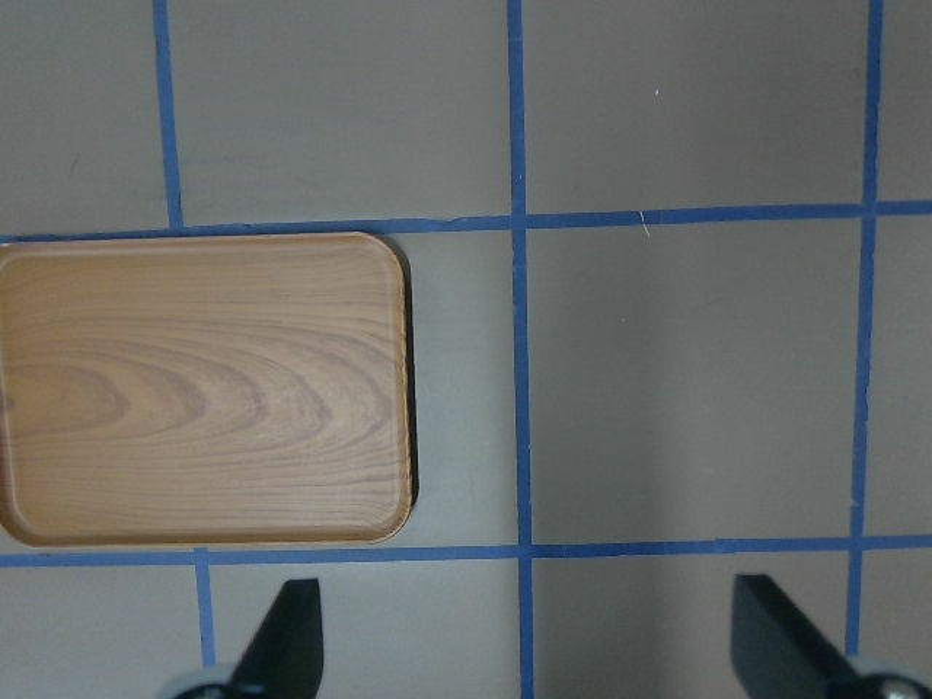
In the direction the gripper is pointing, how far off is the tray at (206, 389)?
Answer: 33.4 centimetres.
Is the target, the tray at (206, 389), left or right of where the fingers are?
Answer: Left.
